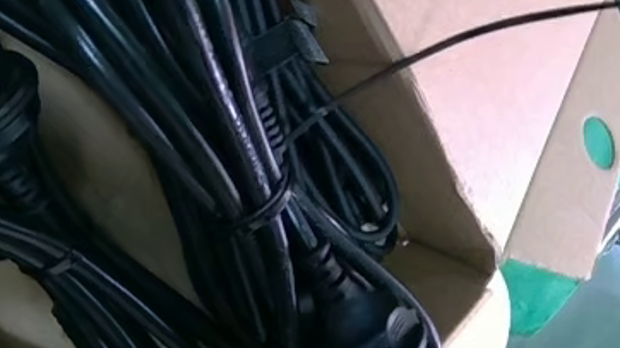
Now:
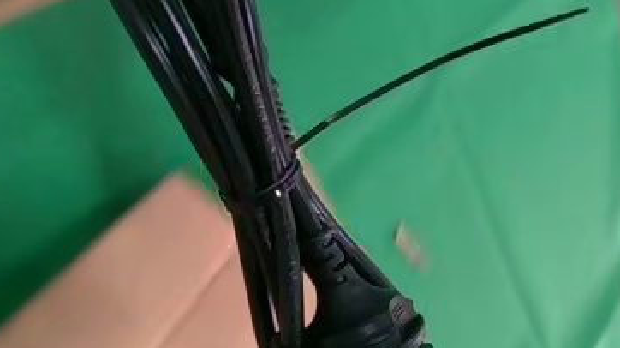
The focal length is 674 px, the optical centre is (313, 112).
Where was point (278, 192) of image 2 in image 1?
moved
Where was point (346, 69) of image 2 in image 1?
out of view
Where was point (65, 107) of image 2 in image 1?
out of view
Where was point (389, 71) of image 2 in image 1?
out of view
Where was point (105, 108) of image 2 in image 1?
out of view
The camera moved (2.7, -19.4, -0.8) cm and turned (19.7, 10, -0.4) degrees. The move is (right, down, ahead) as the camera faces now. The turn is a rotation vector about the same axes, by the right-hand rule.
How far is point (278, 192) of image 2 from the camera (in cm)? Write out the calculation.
Match in image 1: it moved, so can't triangulate
Estimated depth ≈ 13.4 cm
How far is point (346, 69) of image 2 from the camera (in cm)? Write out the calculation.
Match in image 1: out of view, so can't triangulate
Estimated depth ≈ 37.3 cm
